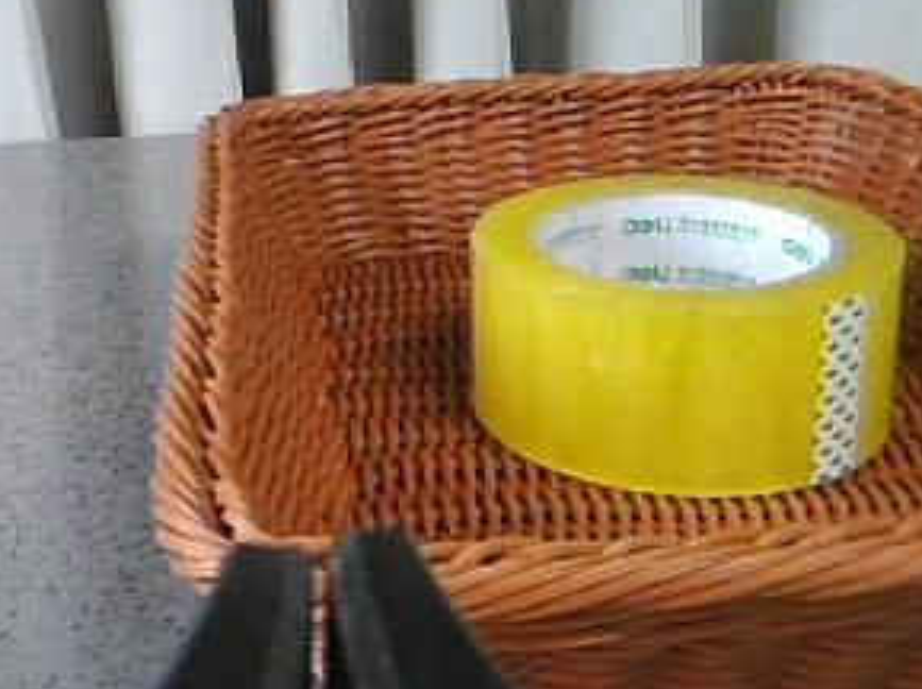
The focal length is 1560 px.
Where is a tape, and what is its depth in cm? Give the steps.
Pixel: (684, 333)
Edges: (473, 334), (894, 334)
Size in pixels = 894 - 473 = 421 px
Real size ~ 10.7 cm
Distance from the camera = focal length * real size / size in pixels = 1560 * 10.7 / 421 = 39.6 cm
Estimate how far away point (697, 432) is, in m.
0.382
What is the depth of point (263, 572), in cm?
10.5
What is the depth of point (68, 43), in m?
0.792
